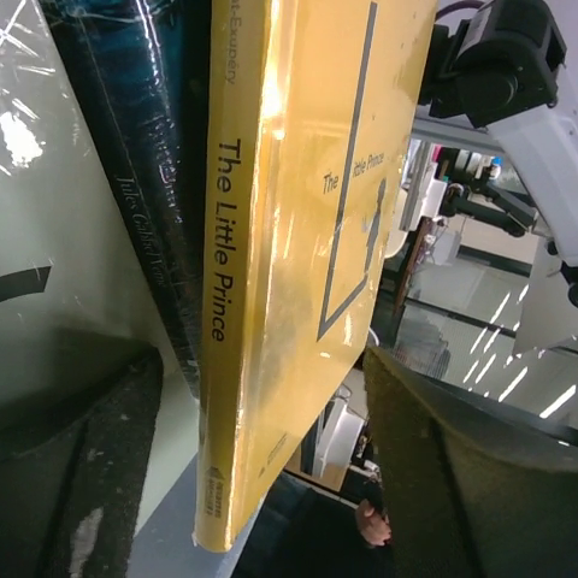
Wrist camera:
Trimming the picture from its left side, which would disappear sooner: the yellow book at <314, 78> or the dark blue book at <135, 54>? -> The dark blue book.
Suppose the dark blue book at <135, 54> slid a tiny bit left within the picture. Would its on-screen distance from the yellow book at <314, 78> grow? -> Yes.
